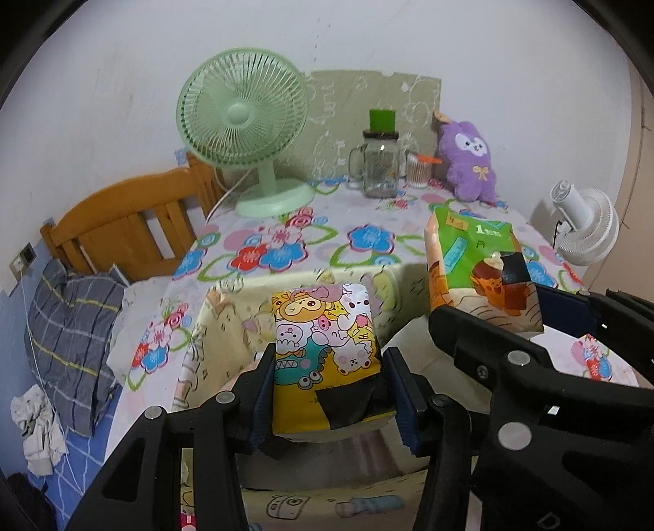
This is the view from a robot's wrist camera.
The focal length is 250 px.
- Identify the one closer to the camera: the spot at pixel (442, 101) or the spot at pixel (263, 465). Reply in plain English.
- The spot at pixel (263, 465) is closest.
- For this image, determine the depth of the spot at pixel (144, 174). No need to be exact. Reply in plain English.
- Close to 20 inches.
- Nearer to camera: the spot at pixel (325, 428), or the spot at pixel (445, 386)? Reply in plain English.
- the spot at pixel (325, 428)
